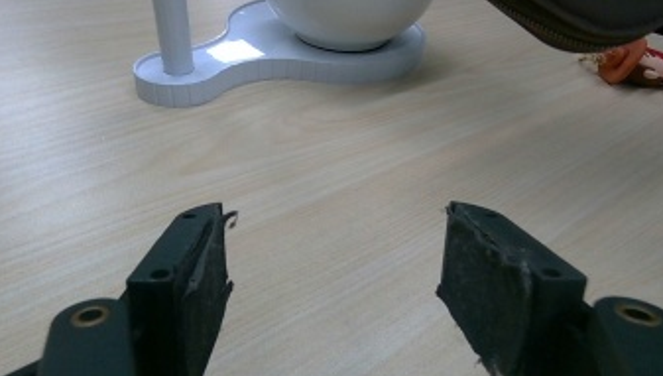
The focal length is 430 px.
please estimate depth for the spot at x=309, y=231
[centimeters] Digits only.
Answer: 19.0
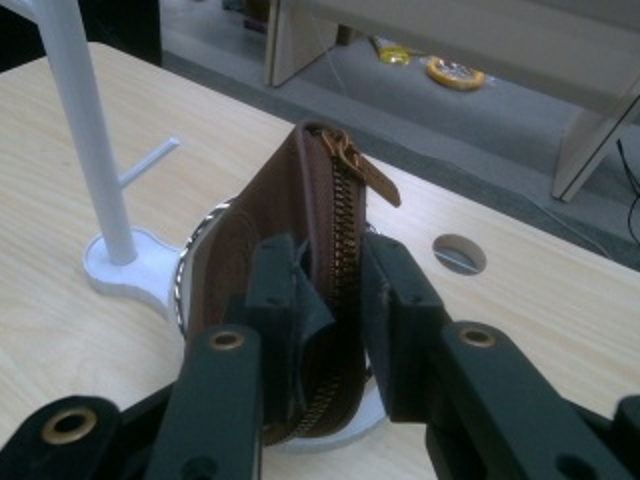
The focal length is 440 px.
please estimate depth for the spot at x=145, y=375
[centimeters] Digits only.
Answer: 27.7
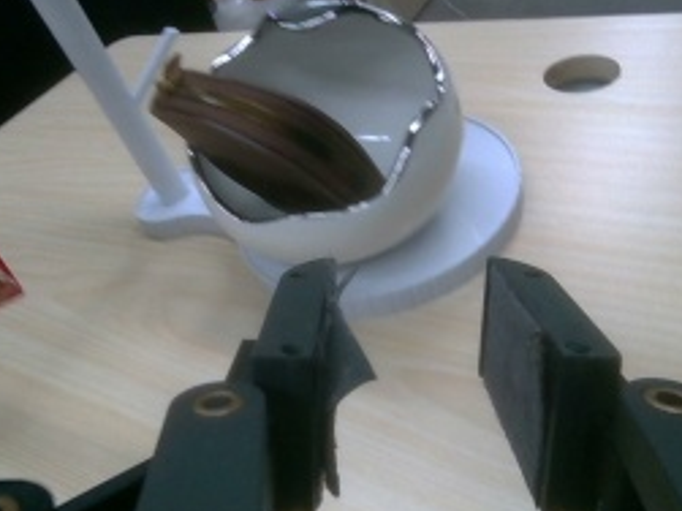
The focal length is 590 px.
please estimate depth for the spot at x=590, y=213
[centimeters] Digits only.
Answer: 30.5
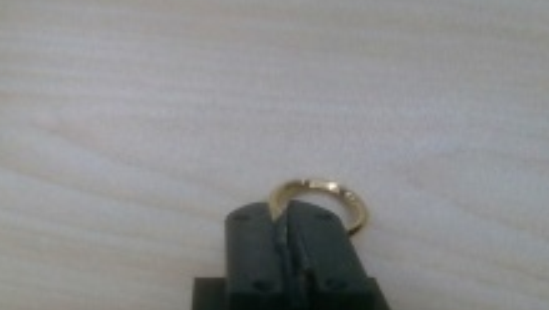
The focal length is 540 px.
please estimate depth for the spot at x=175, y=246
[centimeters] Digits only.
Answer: 13.8
